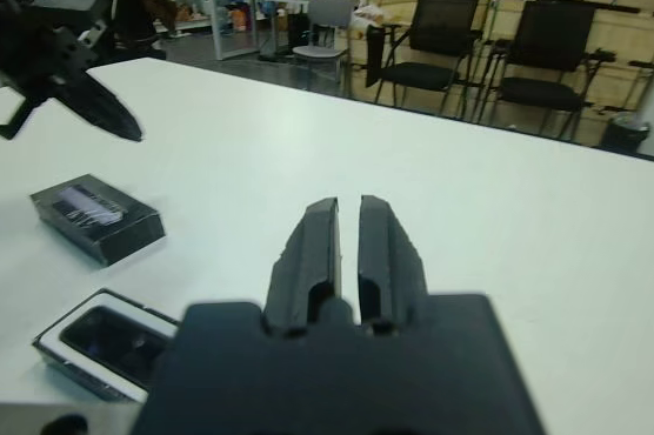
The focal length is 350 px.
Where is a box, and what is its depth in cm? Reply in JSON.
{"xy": [108, 223], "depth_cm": 27.8}
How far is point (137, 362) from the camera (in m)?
0.189
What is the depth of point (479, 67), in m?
2.539
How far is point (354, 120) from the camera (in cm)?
57.1
